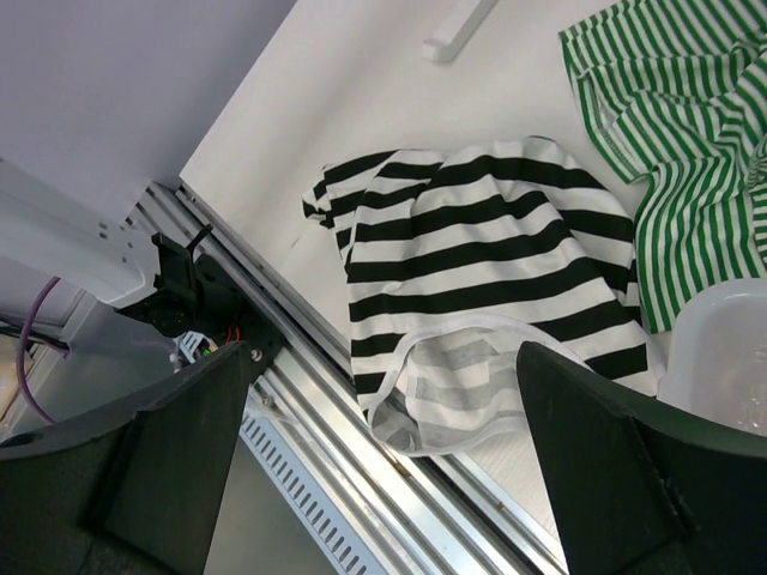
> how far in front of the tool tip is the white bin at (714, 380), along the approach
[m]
About 0.072 m.
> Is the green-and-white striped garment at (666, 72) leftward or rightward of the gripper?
Right.
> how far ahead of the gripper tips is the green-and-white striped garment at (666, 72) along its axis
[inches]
About 12.2 in.
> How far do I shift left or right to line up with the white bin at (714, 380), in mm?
219 mm right.
